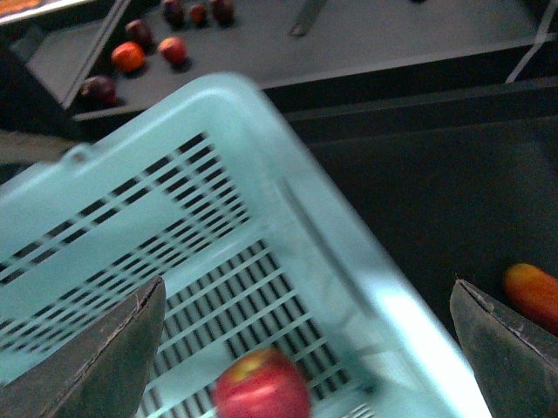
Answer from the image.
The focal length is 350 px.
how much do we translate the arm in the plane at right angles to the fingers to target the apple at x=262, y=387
left 22 mm and down 199 mm
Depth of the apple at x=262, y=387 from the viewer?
287 mm
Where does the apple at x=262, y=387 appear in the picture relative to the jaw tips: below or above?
below
